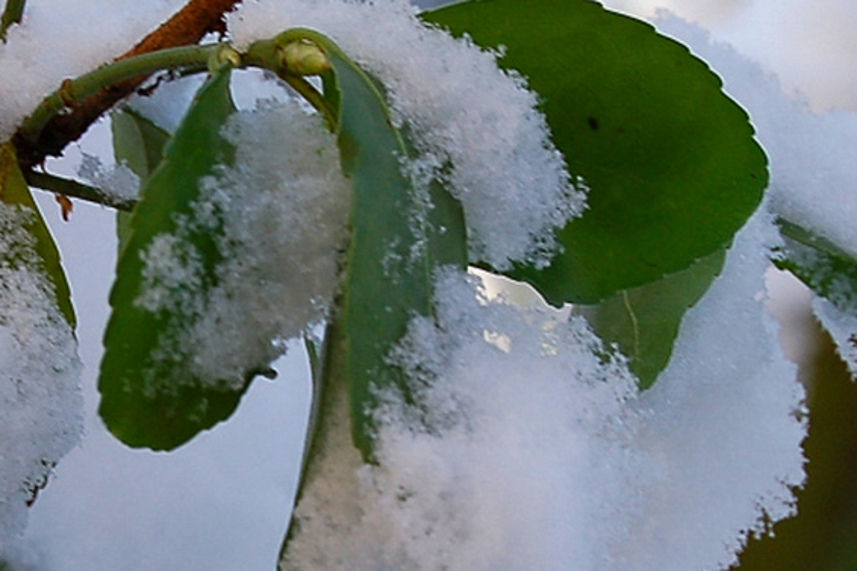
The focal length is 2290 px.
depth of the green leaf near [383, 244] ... 25.4 cm
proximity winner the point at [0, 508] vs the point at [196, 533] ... the point at [0, 508]
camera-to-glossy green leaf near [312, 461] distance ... 26.3 cm
